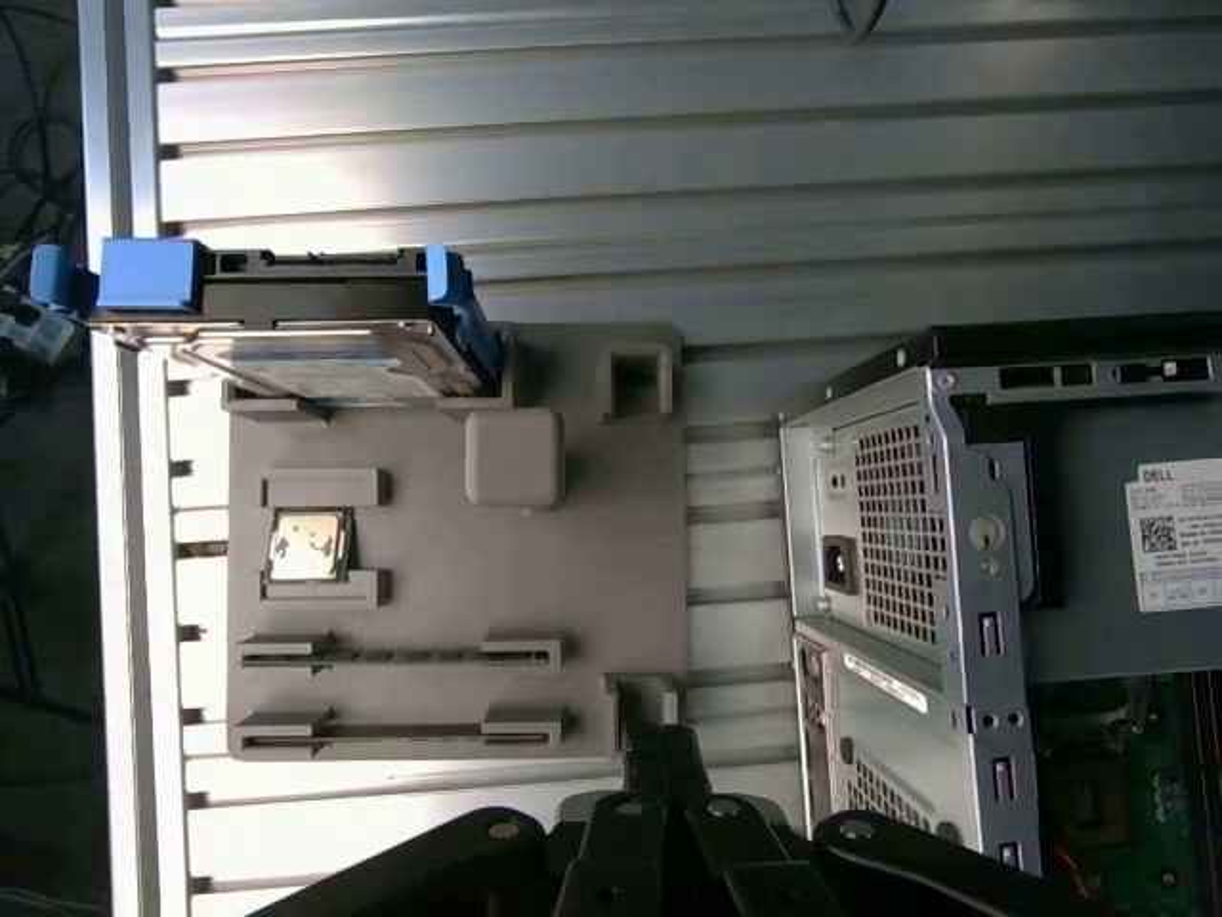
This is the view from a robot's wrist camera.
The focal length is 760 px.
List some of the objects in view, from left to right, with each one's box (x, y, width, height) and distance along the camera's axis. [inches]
1. cpu processor chip: [267, 510, 84, 73]; 13.7 in
2. gray square block: [464, 409, 101, 99]; 8.8 in

